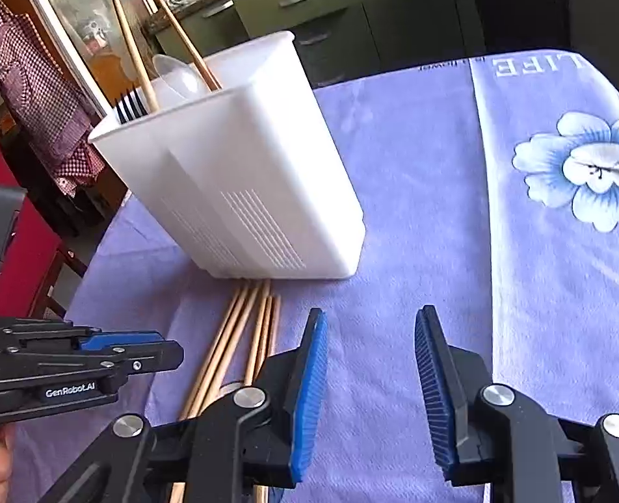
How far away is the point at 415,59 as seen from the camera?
1617 millimetres

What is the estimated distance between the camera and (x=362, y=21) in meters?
1.474

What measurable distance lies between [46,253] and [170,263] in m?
1.175

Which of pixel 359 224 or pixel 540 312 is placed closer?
pixel 540 312

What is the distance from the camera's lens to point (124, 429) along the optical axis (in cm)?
6.9

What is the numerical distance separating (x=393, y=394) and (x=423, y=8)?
1.697m

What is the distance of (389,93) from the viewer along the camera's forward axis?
1.371ft

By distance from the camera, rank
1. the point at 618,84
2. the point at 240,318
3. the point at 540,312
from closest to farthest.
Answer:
1. the point at 540,312
2. the point at 240,318
3. the point at 618,84

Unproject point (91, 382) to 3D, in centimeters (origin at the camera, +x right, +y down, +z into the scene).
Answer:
(-10.5, 6.2, 16.3)

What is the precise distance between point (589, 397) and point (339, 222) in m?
0.180

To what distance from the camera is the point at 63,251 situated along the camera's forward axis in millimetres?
1309

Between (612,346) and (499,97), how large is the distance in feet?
0.890

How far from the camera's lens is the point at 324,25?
148.5 centimetres

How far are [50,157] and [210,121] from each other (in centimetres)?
132.5

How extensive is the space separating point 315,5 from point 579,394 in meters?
1.563

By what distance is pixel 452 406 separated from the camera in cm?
7.9

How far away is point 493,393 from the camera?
0.257 ft

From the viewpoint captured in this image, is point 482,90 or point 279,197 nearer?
point 279,197

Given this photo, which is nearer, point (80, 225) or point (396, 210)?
point (396, 210)

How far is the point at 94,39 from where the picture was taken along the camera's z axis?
3.702 ft

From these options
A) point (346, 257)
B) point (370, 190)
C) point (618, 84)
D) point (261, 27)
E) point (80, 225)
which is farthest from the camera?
point (80, 225)

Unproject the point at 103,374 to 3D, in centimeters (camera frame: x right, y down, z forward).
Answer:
(-9.9, 5.9, 16.6)

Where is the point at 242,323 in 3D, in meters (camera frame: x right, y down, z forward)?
(-0.050, 0.053, 0.288)
